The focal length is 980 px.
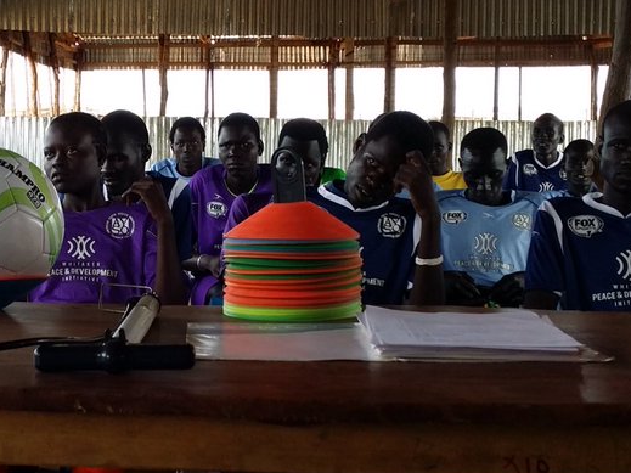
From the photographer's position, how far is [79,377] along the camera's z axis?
152 centimetres

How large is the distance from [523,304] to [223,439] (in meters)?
2.63

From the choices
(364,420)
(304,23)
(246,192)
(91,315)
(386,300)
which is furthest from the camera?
(304,23)

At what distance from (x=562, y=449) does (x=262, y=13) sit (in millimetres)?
11710

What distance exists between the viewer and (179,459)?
1491 mm

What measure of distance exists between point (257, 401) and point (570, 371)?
1.84 ft

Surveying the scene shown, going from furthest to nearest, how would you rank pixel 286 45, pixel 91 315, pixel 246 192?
pixel 286 45, pixel 246 192, pixel 91 315

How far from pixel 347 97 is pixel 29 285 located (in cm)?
1411

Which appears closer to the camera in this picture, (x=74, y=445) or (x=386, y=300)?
(x=74, y=445)

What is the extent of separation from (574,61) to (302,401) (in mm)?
15341

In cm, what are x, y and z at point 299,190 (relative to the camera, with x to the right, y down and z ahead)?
(-4, -12, 254)

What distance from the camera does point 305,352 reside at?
5.78ft

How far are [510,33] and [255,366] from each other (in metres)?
12.1

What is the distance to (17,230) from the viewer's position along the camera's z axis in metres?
2.16

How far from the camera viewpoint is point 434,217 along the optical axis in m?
3.16

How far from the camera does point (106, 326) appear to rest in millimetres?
2043

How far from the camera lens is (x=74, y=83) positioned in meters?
17.7

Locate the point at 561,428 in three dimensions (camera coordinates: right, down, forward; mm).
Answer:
(353, 281, 1525)

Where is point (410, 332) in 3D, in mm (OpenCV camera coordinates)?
(171, 177, 1876)

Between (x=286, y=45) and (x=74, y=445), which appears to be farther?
(x=286, y=45)

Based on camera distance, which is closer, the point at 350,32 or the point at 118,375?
the point at 118,375

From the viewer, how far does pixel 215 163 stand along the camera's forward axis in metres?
5.76

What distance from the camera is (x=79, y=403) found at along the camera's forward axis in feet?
4.70
